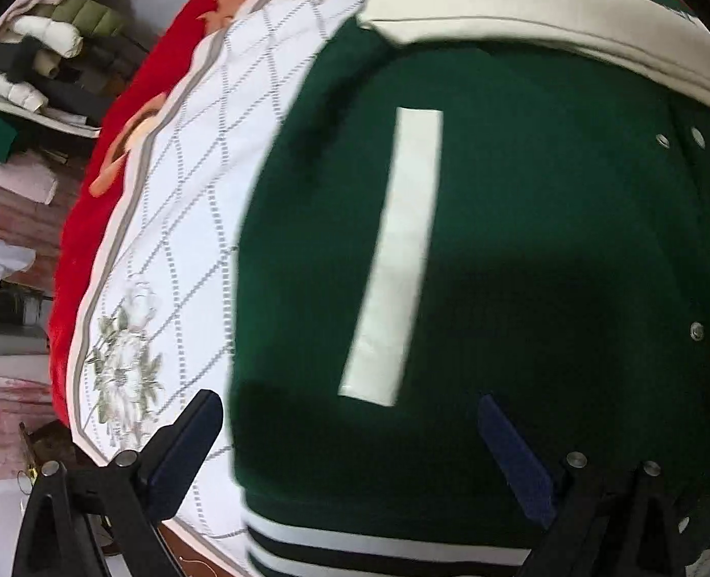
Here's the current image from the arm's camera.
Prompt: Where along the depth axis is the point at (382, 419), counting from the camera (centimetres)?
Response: Depth: 13.2 cm.

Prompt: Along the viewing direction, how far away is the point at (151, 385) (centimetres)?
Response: Estimated at 20.9 cm.

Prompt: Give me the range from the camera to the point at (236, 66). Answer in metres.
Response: Approximately 0.246 m.

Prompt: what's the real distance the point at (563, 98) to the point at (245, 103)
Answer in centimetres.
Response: About 24.3 cm, straight-line.

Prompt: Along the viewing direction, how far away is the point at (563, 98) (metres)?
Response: Estimated at 0.130 m.

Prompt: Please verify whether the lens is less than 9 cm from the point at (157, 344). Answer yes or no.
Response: No.

